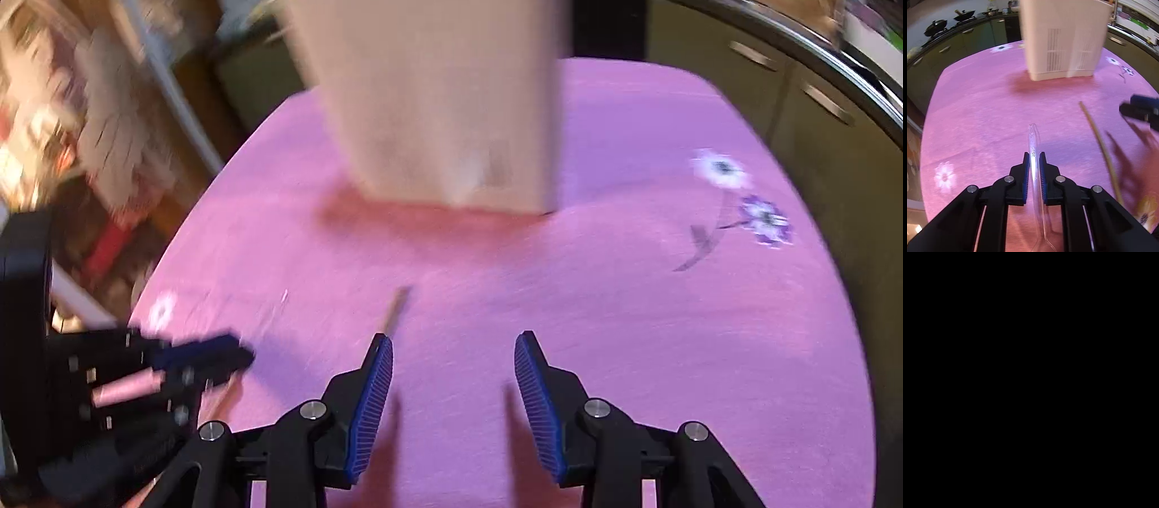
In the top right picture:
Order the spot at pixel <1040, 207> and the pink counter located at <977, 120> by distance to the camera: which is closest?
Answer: The spot at pixel <1040, 207>.
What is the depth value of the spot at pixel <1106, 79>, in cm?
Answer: 20.9 cm.
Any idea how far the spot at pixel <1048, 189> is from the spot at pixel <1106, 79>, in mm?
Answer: 248 mm.
